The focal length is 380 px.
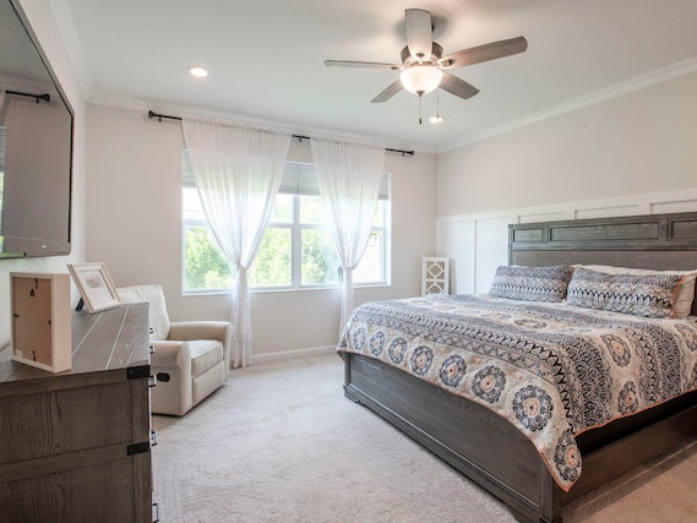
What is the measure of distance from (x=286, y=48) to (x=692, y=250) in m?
3.25

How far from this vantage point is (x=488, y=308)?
289 centimetres

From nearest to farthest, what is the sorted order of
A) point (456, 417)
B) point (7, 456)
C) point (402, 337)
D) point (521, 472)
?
point (7, 456) → point (521, 472) → point (456, 417) → point (402, 337)

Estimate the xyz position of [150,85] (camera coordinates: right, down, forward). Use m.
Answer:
(-1.70, -1.51, 3.22)

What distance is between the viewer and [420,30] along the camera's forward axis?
2.04m

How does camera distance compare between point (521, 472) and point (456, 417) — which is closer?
point (521, 472)

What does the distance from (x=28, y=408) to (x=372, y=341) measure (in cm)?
213

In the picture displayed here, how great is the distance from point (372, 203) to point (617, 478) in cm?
339

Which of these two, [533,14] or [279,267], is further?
[279,267]

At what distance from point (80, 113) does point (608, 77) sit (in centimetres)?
432

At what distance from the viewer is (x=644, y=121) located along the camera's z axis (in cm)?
309

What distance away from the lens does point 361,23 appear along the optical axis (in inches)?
91.4

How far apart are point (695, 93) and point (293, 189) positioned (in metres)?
3.57

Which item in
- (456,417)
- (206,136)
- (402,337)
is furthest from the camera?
(206,136)

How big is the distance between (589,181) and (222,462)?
12.3 feet

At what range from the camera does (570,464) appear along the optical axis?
155 cm

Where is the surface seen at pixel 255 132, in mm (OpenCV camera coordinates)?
(-986, -1364, 3990)

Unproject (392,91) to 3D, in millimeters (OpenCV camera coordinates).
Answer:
(307, -1185, 2623)

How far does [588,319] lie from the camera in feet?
7.96

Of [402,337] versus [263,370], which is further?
[263,370]

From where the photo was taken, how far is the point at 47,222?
162 centimetres

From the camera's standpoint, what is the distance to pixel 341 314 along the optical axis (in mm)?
4566

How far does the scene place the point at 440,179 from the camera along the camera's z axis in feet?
17.0
